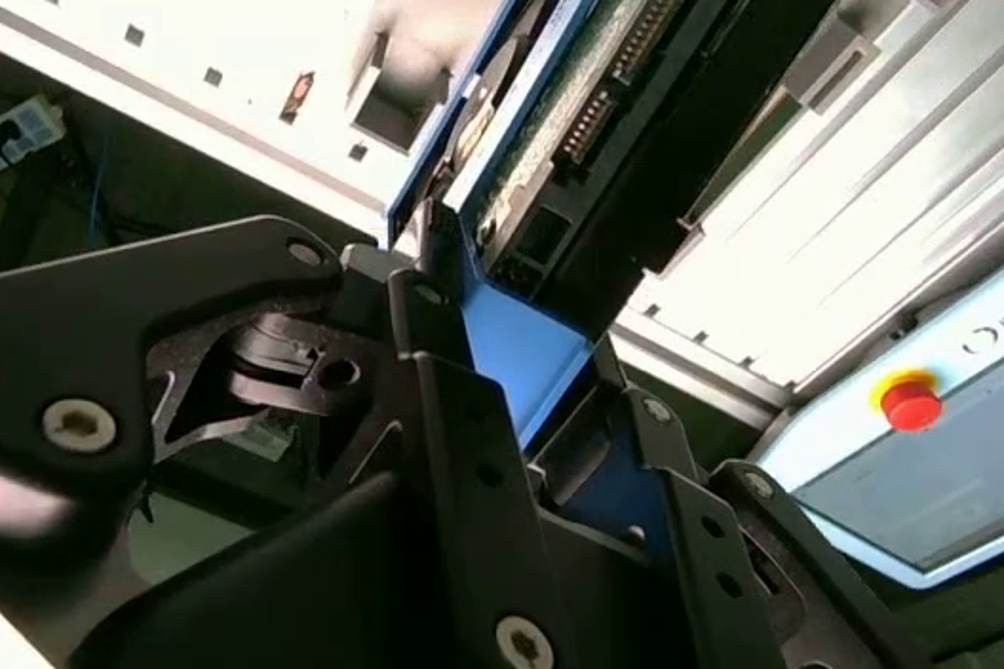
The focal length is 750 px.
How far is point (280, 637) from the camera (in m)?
0.063
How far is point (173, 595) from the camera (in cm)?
6.2
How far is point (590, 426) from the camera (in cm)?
12.8
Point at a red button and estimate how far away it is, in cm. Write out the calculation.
Position in the image: (911, 405)
Edges: (911, 382), (911, 430)
Size in the image = 430 - 382 = 48 px
Actual size ≈ 2.8 cm
Distance from the camera = focal length × actual size / size in the image = 750 × 2.8 / 48 = 43.8 cm
